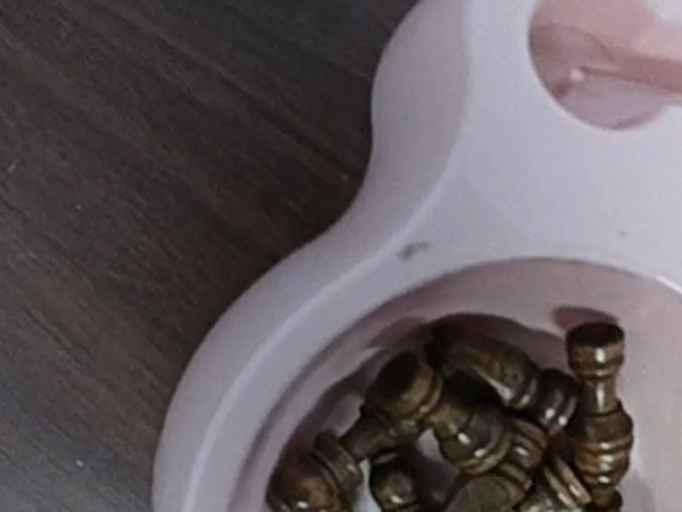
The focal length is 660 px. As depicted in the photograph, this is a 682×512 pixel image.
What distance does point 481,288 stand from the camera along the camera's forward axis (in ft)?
0.421

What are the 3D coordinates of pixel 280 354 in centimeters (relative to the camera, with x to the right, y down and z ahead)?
(-1.0, 1.7, 11.1)

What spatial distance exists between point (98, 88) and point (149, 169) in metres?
0.028

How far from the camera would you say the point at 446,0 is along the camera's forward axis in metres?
0.130

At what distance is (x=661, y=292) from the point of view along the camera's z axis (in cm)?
11.9

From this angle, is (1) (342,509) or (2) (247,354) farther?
(1) (342,509)

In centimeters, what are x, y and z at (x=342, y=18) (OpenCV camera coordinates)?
(0.0, -6.4, 17.2)

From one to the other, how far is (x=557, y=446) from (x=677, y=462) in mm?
31

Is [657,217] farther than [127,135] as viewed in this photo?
No

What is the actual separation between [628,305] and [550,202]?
0.031 m

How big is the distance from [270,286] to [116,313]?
2.15 inches

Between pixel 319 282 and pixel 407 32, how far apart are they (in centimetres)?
7.1

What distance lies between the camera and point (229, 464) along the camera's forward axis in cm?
10.9

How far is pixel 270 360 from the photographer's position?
11.0 cm

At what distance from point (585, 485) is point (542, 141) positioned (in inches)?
3.29

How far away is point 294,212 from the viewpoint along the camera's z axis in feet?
0.543

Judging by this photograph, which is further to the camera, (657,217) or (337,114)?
(337,114)

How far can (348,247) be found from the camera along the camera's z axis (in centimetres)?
11.9

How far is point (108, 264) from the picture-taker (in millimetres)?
162

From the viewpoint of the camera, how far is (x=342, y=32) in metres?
0.171

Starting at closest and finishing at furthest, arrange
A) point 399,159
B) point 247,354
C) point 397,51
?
point 247,354, point 399,159, point 397,51

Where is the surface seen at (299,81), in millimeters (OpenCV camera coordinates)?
(-11, -46, 169)

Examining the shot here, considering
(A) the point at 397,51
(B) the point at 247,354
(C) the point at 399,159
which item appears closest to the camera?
(B) the point at 247,354
